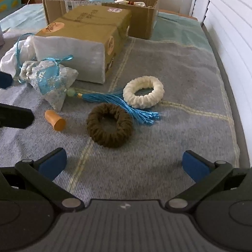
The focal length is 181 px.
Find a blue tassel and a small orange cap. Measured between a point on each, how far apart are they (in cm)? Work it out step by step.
Blue tassel: at (128, 108), depth ≈ 18.8 cm
Small orange cap: at (55, 119), depth ≈ 16.4 cm
Gap in the image plane ≈ 7.0 cm
Depth gap = 18.8 - 16.4 = 2.4 cm
Distance = √(gap in the image plane² + depth gap²) = √(7.0² + 2.4²) = 7.4 cm
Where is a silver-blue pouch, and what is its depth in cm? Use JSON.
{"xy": [51, 80], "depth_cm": 18.3}
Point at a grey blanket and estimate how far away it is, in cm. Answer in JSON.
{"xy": [168, 136], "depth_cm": 16.9}
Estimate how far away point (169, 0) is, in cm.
86.2
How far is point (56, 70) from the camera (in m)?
0.184
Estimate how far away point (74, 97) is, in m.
0.201
